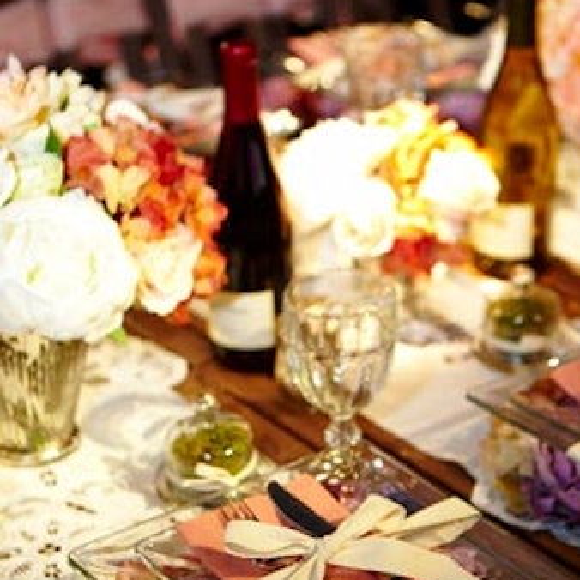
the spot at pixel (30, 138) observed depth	1.66 metres
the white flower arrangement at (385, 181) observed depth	1.98 metres
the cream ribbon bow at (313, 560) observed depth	1.53 metres
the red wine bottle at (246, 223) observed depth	1.98 metres
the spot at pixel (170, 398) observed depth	1.93 metres
